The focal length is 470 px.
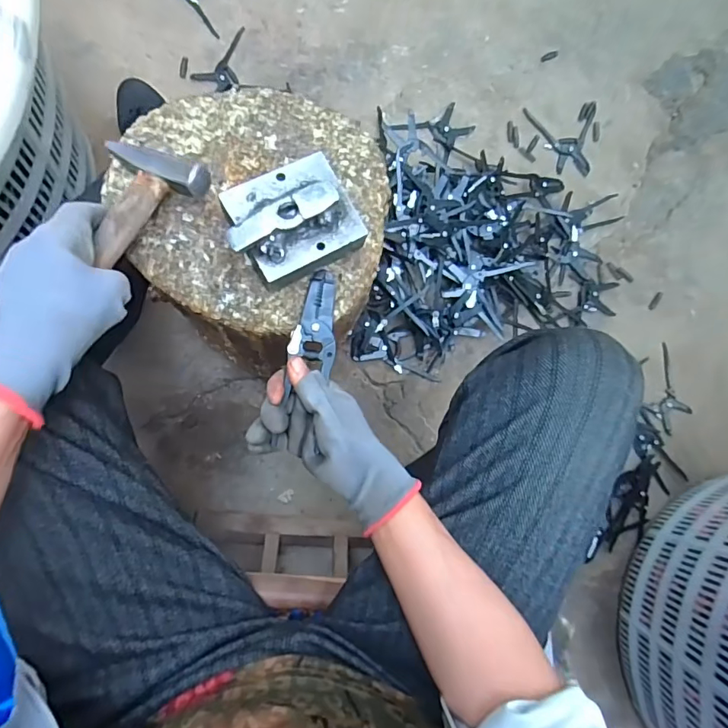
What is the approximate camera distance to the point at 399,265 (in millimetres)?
702

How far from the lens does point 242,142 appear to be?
16.36 inches

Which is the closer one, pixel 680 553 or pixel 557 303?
pixel 680 553

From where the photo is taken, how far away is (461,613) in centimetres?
32.0

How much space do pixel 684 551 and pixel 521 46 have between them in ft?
2.815

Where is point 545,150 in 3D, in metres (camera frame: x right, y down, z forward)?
(0.315, -0.371, 0.811)

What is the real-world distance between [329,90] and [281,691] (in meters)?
0.829

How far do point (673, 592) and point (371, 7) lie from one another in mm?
1028

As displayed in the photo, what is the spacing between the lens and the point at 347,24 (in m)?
0.816

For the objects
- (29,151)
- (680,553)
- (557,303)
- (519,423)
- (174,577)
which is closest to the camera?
(519,423)

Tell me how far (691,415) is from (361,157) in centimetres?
71.2

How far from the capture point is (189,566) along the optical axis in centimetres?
39.3

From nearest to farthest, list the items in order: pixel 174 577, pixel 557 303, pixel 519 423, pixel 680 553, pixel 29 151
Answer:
pixel 519 423 → pixel 174 577 → pixel 29 151 → pixel 680 553 → pixel 557 303

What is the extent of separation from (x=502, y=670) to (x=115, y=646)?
0.276 m

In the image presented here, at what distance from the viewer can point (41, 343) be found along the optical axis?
288mm

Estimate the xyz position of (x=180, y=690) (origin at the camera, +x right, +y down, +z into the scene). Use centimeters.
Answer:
(-13.4, 23.9, 34.2)

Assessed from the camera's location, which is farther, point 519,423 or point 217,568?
point 217,568

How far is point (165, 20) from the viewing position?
30.68 inches

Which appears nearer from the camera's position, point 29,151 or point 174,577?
point 174,577

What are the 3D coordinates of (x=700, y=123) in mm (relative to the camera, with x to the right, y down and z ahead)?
(625, -447, 869)

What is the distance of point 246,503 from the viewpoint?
0.697 meters

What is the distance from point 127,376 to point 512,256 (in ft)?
1.957

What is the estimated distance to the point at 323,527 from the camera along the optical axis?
67.7cm
